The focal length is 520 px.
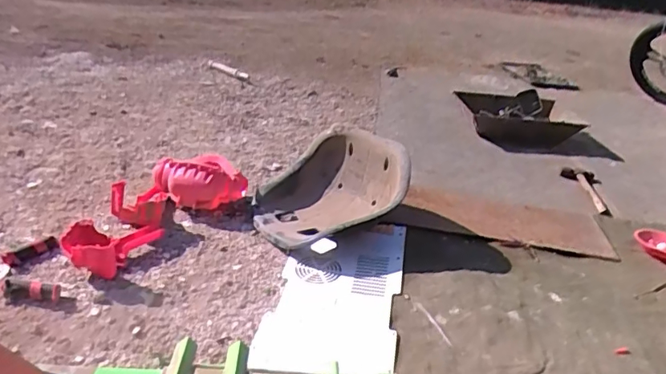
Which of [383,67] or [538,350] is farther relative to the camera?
[383,67]

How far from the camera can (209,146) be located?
196.7cm

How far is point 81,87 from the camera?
8.426 ft

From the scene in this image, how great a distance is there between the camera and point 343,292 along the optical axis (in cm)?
121.4

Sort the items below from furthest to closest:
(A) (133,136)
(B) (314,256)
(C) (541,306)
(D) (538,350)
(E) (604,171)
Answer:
(A) (133,136)
(E) (604,171)
(B) (314,256)
(C) (541,306)
(D) (538,350)

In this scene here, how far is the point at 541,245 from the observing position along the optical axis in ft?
4.593

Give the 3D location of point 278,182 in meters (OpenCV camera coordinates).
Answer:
(-0.166, -0.013, 1.583)

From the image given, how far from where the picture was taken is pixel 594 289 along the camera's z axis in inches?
50.30

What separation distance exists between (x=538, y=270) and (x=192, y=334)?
2.824 ft

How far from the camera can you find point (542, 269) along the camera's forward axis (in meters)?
1.329

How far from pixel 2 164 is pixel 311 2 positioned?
1.543 meters

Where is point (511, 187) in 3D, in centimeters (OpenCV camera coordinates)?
(55.9, 0.1, 162.2)

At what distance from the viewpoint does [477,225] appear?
145.5 cm

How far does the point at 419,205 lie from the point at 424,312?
0.438 meters

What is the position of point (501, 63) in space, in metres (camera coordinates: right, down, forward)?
(0.844, -0.622, 2.599)

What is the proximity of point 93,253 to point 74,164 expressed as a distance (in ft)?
2.239

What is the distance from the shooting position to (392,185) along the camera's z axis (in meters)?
1.353

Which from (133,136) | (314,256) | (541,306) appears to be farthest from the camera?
(133,136)

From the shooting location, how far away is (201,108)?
2291mm

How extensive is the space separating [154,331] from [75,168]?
2.876 ft

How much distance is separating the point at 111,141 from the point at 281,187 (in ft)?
2.877

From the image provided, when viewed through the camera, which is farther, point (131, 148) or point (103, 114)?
point (103, 114)

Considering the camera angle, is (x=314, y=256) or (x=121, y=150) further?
(x=121, y=150)
